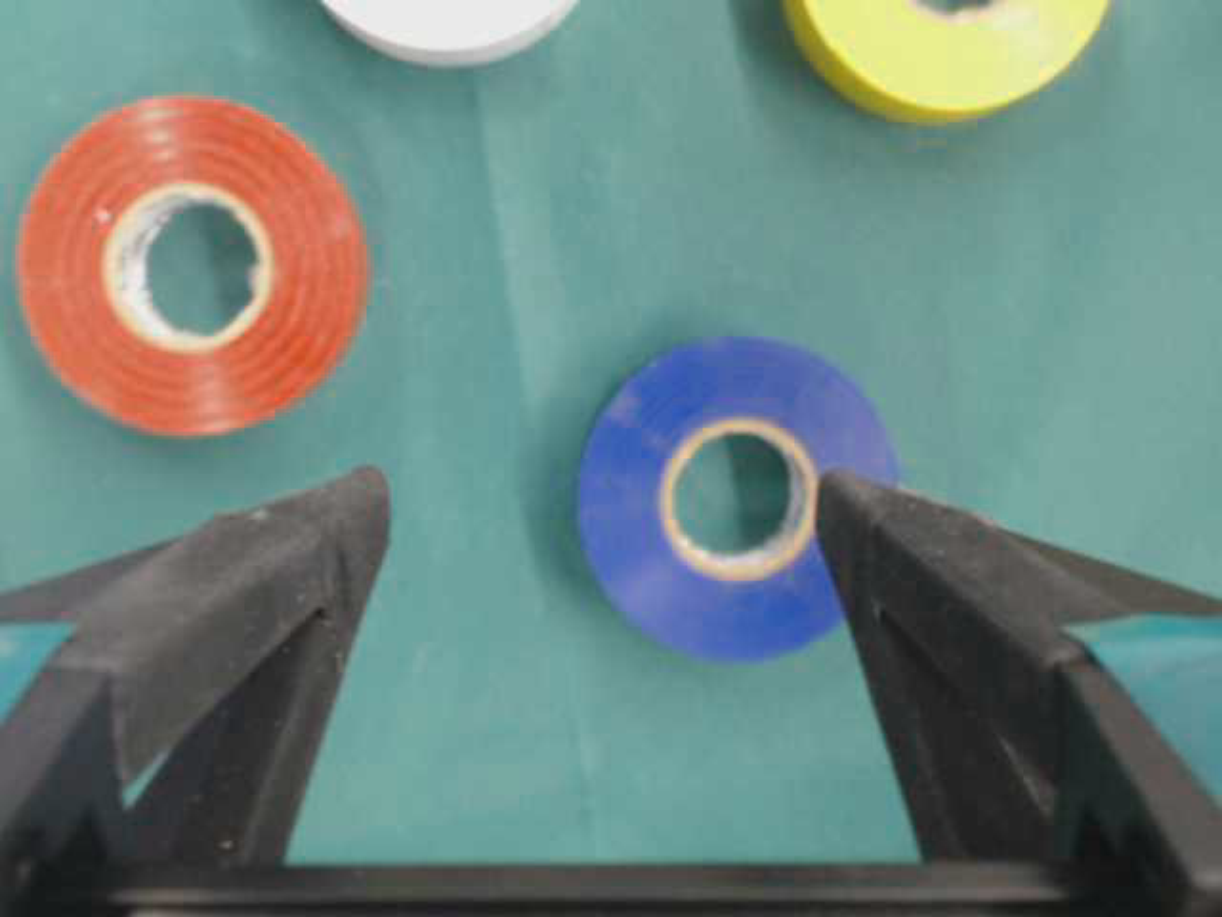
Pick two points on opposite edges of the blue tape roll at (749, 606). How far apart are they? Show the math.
Actual span: about 7.3 cm
Edge pixels: (670, 644), (787, 344)
Span in pixels = sqrt((787 - 670)^2 + (644 - 344)^2) = 322 px
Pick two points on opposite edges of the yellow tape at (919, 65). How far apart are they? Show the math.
Actual span: about 5.8 cm
Edge pixels: (812, 62), (1072, 62)
Span in pixels = 1072 - 812 = 260 px
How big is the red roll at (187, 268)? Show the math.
Actual span: about 7.5 cm
Edge pixels: (66, 147), (311, 391)
Span in pixels = sqrt((311 - 66)^2 + (391 - 147)^2) = 346 px
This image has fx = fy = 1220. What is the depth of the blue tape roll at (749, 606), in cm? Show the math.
Distance = focal length * actual span / span in pixels = 1220 * 7.3 / 322 = 27.7 cm
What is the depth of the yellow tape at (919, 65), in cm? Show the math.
Distance = focal length * actual span / span in pixels = 1220 * 5.8 / 260 = 27.2 cm
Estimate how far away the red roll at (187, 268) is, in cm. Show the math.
Distance = focal length * actual span / span in pixels = 1220 * 7.5 / 346 = 26.4 cm
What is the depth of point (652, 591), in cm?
27.7
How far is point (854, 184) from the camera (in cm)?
29.4
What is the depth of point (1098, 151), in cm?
29.6
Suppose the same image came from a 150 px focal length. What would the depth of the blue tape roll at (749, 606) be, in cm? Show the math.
Distance = focal length * actual span / span in pixels = 150 * 7.3 / 322 = 3.4 cm
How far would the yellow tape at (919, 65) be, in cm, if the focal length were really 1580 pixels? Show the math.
Distance = focal length * actual span / span in pixels = 1580 * 5.8 / 260 = 35.2 cm
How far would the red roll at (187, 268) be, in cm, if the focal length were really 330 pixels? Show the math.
Distance = focal length * actual span / span in pixels = 330 * 7.5 / 346 = 7.2 cm
